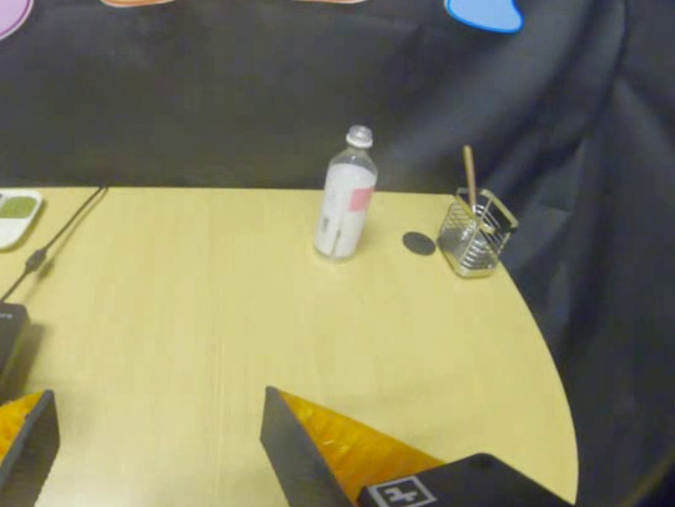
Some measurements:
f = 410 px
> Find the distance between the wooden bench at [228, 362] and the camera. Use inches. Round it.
15 inches
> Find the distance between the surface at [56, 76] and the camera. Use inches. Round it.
16 inches
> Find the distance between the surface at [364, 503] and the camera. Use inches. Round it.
3 inches
